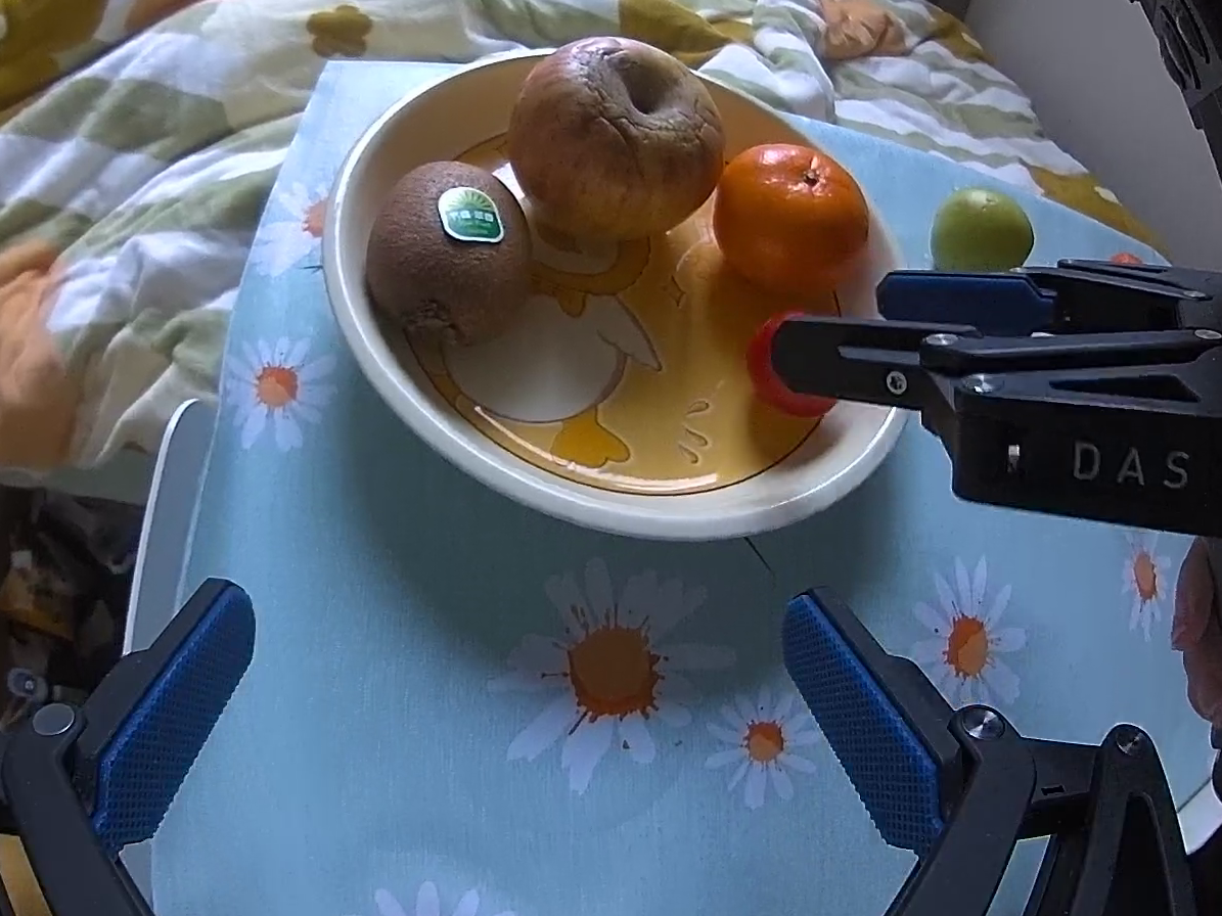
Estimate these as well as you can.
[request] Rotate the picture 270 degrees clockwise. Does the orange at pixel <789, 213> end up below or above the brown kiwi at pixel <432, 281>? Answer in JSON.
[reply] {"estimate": "above"}
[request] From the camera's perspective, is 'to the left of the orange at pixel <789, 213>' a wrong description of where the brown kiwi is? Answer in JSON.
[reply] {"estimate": "no"}
